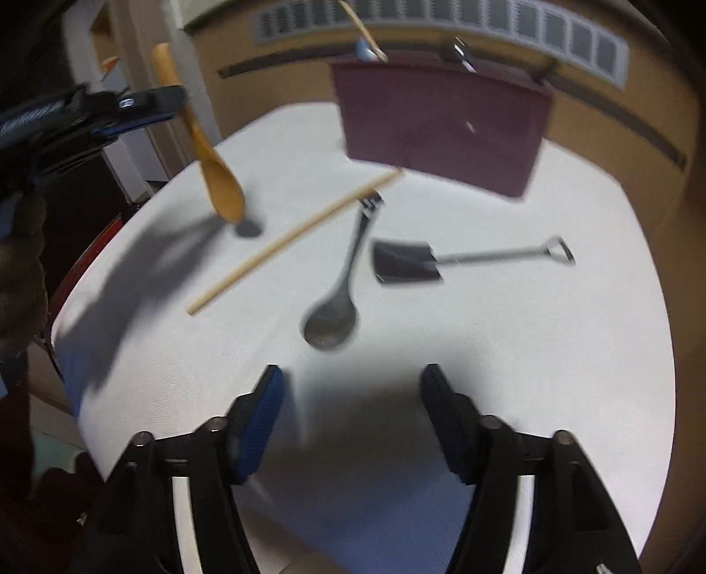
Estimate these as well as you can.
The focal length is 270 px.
Operator: Checking: how far is the caddy at column 441, row 123 from my camera right now? I need it in mm. Just the number.
Robot: 168
Operator: What's the camera's distance to the shovel-shaped spoon at column 406, row 263? I need it in mm. Just the number.
Robot: 158
Operator: Tell me how far it is between the caddy at column 441, row 123 and the loose chopstick at column 279, row 246. I need it in mm. Just the number.
Robot: 153
Operator: Estimate how far the shovel-shaped spoon at column 406, row 263 lies from the spot at pixel column 580, row 357 in the physical scene. I need it in mm. Just the number.
Robot: 121
Operator: Which of these two is further from the camera: the metal spoon at column 330, row 322, the loose chopstick at column 279, row 246?
Robot: loose chopstick
Operator: How far into the scene is the spot at pixel column 426, row 156, counting from the camera? I need it in mm. Just the number.
Robot: 201
Operator: distance from the spot at pixel column 445, row 251 to the metal spoon at column 330, row 322? I need it in mm. Just the number.
Robot: 84
Operator: What's the distance from my viewpoint to the spot at pixel column 580, row 357? I need it in mm. Just the number.
Robot: 110
